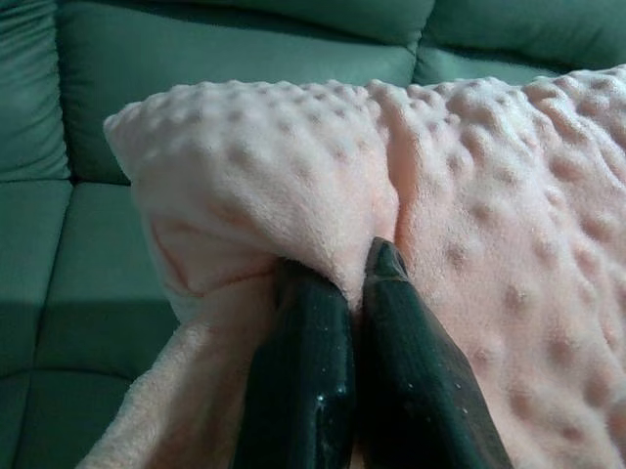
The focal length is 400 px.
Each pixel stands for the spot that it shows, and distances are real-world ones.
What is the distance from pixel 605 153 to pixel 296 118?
111 mm

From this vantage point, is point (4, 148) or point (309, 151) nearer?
point (309, 151)

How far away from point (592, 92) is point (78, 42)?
57.4 cm

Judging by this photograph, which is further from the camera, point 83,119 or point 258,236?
point 83,119

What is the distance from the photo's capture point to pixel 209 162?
94 millimetres

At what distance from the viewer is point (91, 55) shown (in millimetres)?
511

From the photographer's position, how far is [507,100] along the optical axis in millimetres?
146

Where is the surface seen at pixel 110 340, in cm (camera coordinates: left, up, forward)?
(21.4, -10.9, 40.8)

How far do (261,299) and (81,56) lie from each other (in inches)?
22.42

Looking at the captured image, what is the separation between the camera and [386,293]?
7.0 cm

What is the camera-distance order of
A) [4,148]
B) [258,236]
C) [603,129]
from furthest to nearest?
[4,148]
[603,129]
[258,236]

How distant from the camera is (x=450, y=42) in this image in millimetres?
704

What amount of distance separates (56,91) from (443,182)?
1.912ft

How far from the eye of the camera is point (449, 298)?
0.099 meters

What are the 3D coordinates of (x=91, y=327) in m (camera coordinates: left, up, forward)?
(0.236, -0.098, 0.413)

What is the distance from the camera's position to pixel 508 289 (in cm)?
10.2

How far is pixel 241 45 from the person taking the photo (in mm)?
563

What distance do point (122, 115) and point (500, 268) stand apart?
5.09 inches

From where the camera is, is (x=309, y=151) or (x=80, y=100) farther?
(x=80, y=100)

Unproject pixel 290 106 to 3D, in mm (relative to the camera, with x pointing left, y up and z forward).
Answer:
(8, 37, 116)

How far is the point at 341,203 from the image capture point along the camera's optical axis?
0.086 meters

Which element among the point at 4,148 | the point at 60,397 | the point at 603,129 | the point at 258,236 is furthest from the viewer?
the point at 4,148

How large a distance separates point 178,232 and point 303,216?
4.2 centimetres
